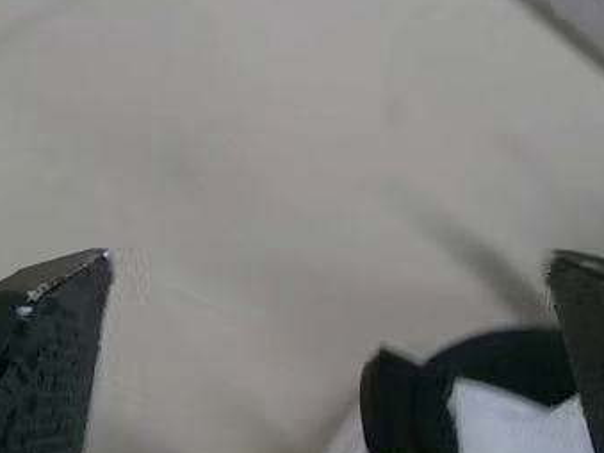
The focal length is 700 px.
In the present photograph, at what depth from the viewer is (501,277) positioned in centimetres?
23.1

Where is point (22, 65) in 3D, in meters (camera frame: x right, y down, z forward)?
(-0.082, -0.047, 0.200)

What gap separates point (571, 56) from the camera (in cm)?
32.9

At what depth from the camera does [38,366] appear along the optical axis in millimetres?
72

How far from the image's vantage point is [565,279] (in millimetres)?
101

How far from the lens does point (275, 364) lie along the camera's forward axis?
0.18 meters

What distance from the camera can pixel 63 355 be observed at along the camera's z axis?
3.16 inches

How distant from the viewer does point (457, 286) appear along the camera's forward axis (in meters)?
0.22

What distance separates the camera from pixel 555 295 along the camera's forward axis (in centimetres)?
10.4

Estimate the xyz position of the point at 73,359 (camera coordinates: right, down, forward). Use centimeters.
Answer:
(-2.8, 1.6, 8.4)

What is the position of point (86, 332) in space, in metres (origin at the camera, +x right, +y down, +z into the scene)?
(-0.028, 0.014, 0.090)

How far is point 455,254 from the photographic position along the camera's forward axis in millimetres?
228
